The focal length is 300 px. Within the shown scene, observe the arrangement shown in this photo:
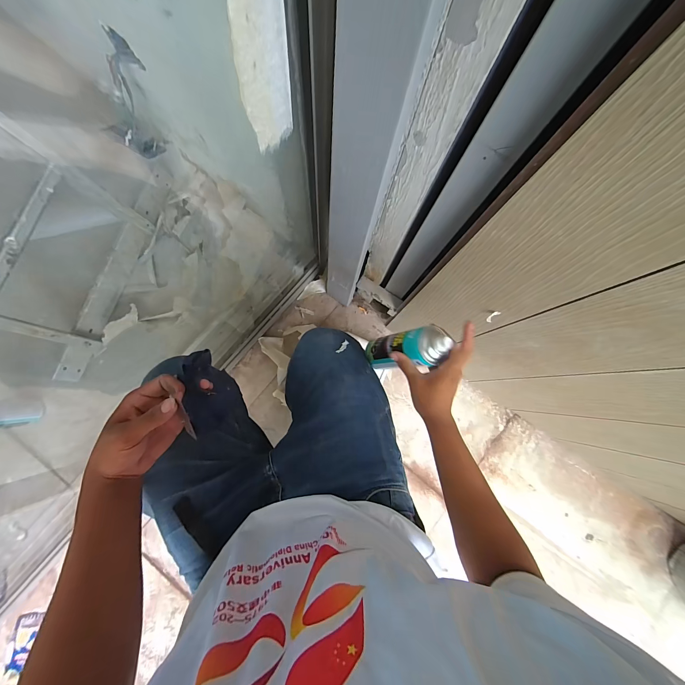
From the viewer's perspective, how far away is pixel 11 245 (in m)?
0.57

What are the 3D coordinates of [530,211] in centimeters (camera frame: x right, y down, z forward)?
(17.9, -12.5, 28.0)

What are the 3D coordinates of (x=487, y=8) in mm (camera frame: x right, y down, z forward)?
(103, -238, 210)

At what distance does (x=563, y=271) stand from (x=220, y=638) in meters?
0.47

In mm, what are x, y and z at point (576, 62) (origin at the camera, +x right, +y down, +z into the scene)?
(164, -196, 207)

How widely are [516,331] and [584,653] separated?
38.3 cm

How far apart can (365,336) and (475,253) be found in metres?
0.52

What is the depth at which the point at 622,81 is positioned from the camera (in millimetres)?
176

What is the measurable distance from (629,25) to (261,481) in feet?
1.83

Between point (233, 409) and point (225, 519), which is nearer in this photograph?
point (225, 519)

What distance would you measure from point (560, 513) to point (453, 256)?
0.86 m

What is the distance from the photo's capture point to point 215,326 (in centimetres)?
78.9

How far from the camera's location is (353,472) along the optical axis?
45.0cm

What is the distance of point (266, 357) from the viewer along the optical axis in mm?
836

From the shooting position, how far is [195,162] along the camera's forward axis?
0.81 metres

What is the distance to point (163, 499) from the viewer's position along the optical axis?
0.41 metres

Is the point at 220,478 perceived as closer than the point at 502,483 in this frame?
Yes

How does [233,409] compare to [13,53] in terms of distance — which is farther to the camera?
[13,53]

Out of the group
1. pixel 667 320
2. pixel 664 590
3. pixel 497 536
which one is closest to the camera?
pixel 667 320

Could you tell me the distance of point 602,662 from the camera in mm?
176

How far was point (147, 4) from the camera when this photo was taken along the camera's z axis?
418mm

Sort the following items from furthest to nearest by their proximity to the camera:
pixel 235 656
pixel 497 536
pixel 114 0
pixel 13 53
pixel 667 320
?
pixel 13 53
pixel 114 0
pixel 497 536
pixel 667 320
pixel 235 656

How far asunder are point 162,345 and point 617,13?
89.3 cm
